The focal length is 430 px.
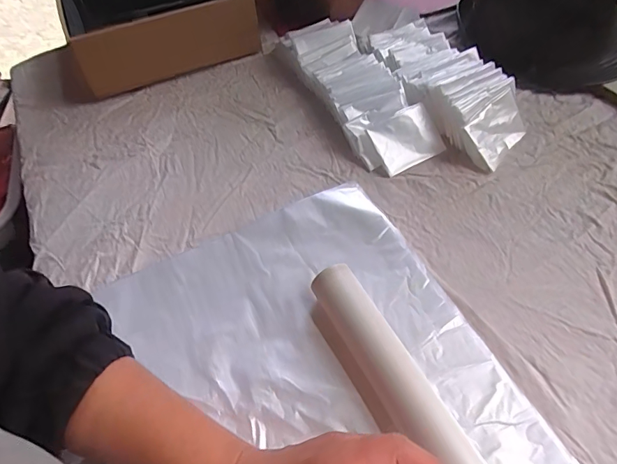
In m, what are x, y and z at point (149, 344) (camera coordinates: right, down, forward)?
(-0.142, 0.101, 0.383)

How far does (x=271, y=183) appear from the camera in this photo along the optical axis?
502 millimetres

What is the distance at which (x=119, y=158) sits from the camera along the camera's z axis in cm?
54.0

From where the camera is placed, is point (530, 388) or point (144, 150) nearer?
point (530, 388)

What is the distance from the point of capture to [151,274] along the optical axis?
1.396 feet

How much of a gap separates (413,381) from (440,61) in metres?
0.404

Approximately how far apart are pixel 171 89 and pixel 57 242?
0.907 ft

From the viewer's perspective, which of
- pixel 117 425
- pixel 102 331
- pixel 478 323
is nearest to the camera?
pixel 117 425

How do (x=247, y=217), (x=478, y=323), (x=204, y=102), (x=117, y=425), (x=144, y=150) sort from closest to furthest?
(x=117, y=425) → (x=478, y=323) → (x=247, y=217) → (x=144, y=150) → (x=204, y=102)

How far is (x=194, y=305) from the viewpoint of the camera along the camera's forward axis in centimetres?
40.4

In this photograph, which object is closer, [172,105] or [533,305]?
[533,305]

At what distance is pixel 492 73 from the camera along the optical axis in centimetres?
51.6

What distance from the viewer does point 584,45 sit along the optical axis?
0.573 meters

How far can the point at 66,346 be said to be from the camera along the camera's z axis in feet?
0.875

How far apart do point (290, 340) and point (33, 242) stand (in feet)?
1.055

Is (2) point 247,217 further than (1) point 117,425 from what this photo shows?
Yes

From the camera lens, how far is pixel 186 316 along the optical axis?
1.306ft

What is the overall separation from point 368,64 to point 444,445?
0.445 m

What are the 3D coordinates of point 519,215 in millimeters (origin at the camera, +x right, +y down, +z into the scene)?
(227, -18, 461)

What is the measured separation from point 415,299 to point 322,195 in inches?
5.95

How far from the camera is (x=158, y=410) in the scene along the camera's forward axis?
0.271 metres

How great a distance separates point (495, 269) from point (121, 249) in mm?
386

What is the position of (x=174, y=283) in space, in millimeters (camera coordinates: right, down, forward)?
(-131, 50, 419)
